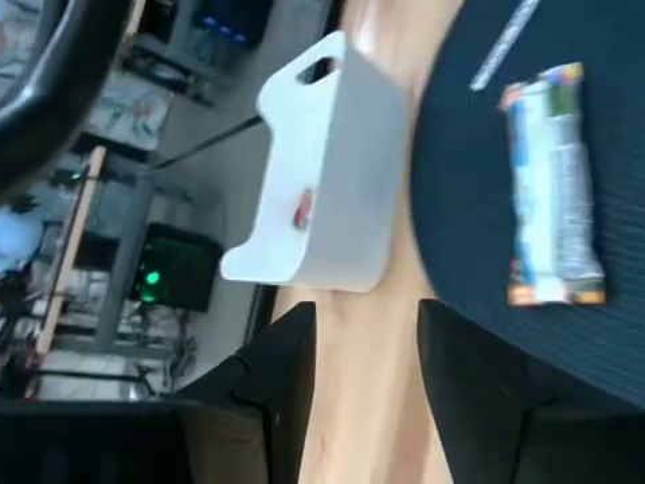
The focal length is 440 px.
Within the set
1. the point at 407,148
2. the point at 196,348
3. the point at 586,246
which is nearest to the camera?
the point at 586,246

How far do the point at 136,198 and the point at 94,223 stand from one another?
372 millimetres

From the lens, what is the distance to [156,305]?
266.6cm

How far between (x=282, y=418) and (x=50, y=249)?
3.274m

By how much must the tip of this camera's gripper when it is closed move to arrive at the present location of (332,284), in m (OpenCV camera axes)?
(-0.004, 0.011, 0.217)

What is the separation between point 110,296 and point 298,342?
9.472 feet

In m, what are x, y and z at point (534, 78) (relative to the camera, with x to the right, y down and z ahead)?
(0.134, -0.103, 0.272)

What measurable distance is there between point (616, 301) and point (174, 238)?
9.005ft

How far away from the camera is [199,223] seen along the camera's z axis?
10.717 feet

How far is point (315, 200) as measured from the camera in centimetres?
29.7

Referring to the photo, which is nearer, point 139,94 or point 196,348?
point 196,348

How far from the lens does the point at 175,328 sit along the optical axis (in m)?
2.946

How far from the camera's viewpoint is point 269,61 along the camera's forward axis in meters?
2.989

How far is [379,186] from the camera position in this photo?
1.099ft

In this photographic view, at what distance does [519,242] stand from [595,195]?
0.153 feet

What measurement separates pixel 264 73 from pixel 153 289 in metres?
1.626

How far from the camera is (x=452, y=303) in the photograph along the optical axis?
279 millimetres

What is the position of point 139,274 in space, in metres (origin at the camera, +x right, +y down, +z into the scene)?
(-1.111, 0.200, 2.645)

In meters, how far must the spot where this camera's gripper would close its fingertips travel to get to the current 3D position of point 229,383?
0.051

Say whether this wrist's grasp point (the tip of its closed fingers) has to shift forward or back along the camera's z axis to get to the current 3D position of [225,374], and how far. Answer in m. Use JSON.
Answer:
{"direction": "back", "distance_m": 0.041}

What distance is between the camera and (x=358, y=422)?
1.059 ft

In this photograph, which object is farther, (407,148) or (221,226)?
(221,226)

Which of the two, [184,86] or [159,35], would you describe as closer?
[159,35]

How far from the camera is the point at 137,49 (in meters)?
3.146

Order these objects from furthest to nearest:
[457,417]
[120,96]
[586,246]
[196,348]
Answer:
[120,96] → [196,348] → [586,246] → [457,417]

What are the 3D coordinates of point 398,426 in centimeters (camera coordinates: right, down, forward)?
(5.1, 12.5, 29.1)

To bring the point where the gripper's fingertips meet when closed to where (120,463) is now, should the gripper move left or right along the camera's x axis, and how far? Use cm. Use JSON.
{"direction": "left", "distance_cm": 2.9}
